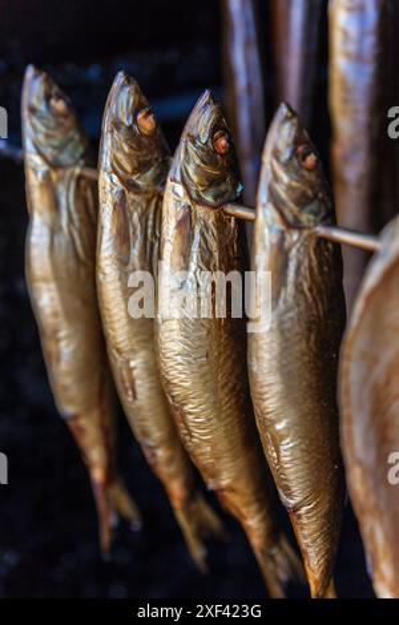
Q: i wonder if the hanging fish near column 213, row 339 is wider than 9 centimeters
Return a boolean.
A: false
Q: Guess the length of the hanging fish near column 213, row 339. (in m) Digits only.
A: 0.250
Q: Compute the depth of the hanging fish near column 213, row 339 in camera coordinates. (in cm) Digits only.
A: 60.7
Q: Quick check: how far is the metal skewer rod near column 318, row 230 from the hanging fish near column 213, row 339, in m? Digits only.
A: 0.091
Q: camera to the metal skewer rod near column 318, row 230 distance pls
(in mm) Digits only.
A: 546
